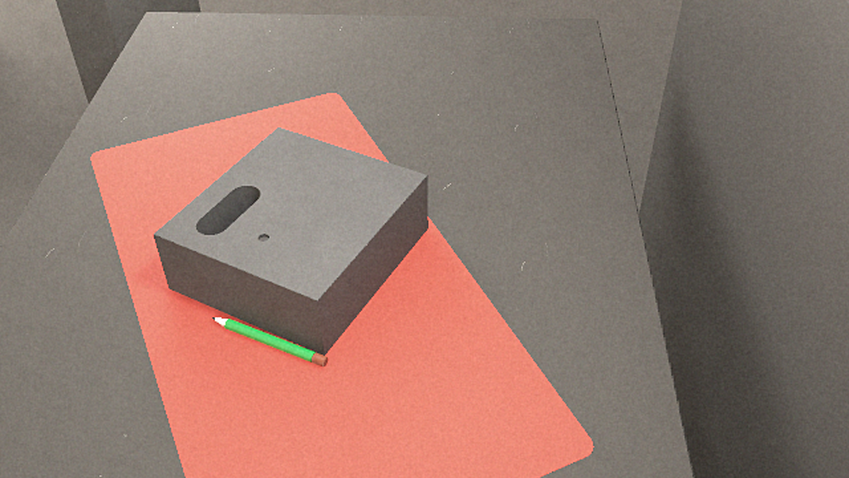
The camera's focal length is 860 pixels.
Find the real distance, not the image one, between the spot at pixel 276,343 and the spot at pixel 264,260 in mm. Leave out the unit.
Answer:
83
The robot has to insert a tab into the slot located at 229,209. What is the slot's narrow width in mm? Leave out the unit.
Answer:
34
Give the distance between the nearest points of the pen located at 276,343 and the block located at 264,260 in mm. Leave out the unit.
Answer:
5
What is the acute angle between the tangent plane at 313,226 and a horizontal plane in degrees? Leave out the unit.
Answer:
0
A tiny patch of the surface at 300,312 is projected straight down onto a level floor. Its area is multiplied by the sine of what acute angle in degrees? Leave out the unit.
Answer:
0
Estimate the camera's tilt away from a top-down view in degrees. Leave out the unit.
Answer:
48
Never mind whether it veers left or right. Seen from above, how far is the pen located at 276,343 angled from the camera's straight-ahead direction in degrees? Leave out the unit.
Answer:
63
